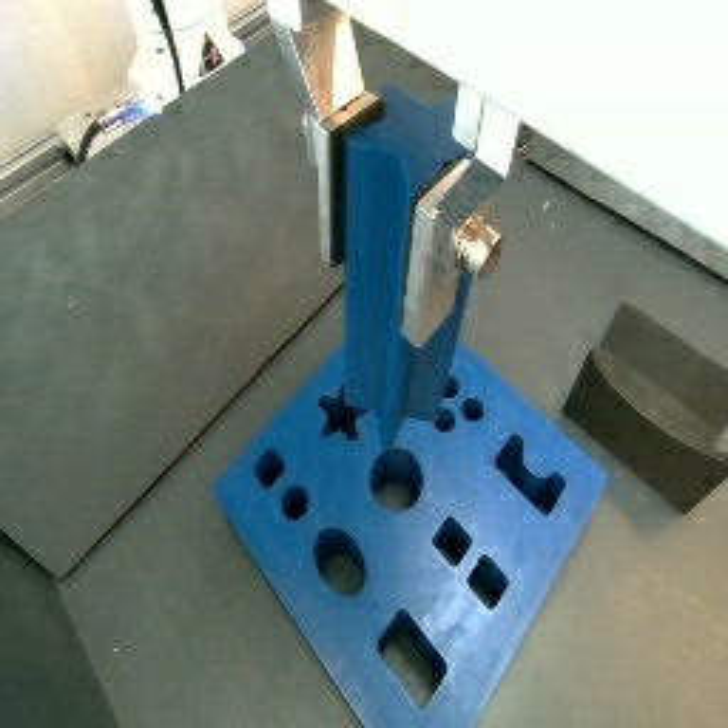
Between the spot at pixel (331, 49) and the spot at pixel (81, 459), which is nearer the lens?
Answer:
spot at pixel (331, 49)
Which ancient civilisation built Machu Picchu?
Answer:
The Inca
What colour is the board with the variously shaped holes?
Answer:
Blue
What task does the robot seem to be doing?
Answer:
It seems to be fitting a star-shaped piece into the matching hole in a board.
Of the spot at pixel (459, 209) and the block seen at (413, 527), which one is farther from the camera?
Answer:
block seen at (413, 527)
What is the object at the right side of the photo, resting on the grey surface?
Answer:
A dark block with a curved cutout
